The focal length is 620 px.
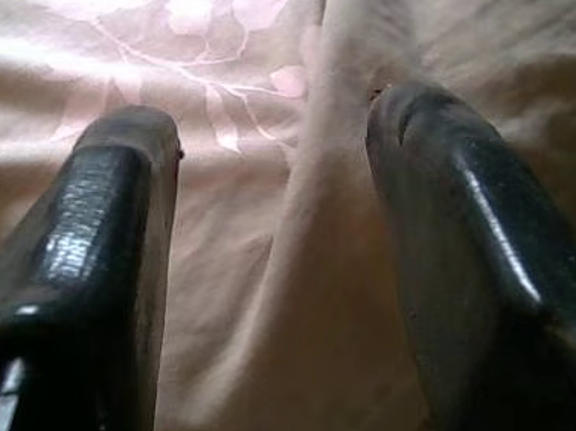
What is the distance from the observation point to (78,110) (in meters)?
0.225

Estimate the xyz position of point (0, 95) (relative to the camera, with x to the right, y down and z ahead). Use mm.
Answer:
(-115, -48, 237)

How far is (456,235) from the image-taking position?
66 millimetres

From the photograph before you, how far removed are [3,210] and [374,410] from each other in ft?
0.485

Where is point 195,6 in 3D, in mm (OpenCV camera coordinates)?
(-37, -82, 237)

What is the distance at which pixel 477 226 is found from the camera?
0.062m

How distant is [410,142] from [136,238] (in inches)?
1.51

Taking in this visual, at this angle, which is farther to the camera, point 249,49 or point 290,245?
point 249,49

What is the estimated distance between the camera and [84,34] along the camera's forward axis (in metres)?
0.244

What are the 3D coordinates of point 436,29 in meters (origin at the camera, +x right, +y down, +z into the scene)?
(0.050, -0.063, 0.209)

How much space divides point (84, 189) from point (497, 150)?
4.7 centimetres

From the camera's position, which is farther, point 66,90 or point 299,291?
point 66,90

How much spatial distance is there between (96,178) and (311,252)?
11.2 centimetres

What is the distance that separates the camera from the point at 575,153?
0.214 meters

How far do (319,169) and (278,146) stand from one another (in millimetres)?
20

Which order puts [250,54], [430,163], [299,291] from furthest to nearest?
[250,54]
[299,291]
[430,163]

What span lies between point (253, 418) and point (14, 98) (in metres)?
0.154

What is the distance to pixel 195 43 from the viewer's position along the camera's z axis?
22.7 cm

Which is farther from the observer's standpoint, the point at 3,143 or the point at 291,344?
the point at 3,143

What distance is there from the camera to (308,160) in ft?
0.590

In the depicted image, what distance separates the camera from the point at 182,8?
23.9 centimetres

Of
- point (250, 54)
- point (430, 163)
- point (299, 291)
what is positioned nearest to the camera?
point (430, 163)

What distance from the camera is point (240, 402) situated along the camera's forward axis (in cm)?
17.3
